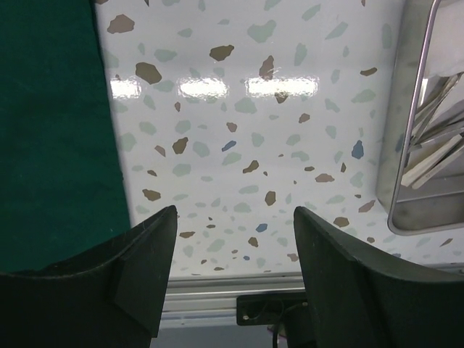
Input: Is the green cloth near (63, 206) less than 200 mm away from the gripper tips or not? (Y/N)
Output: N
